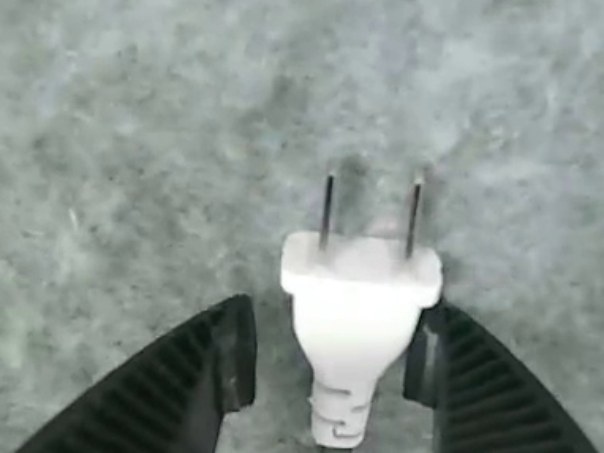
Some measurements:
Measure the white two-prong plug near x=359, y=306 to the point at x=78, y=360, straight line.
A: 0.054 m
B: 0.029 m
A

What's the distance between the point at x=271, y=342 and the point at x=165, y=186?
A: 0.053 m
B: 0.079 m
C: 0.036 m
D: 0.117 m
C

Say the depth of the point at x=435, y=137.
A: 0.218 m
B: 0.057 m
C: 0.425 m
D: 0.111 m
D

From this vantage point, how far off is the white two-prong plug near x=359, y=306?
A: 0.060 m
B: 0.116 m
B

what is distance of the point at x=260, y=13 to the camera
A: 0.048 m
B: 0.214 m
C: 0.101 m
C

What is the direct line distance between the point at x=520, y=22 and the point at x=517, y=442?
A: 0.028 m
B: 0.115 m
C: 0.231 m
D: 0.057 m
D

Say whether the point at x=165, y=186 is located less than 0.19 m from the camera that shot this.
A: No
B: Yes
B

